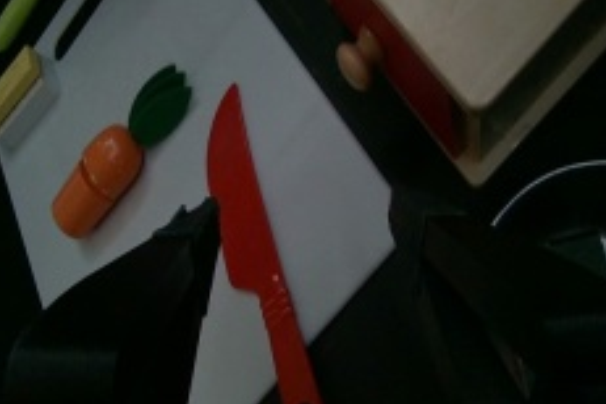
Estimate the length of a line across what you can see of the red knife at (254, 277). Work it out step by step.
Physical span ≈ 3.5 cm
Endpoints: (232, 283), (281, 270)
Span in the image = √((281 - 232)² + (283 - 270)²) = 51 px
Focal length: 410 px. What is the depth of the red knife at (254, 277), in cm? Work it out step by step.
Depth = focal length × physical span / span in the image = 410 × 3.5 / 51 = 28.1 cm
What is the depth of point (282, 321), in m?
0.26
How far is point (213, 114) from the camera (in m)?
0.32
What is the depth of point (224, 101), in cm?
31.2
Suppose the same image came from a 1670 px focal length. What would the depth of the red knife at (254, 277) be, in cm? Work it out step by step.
Depth = focal length × physical span / span in the image = 1670 × 3.5 / 51 = 114.6 cm
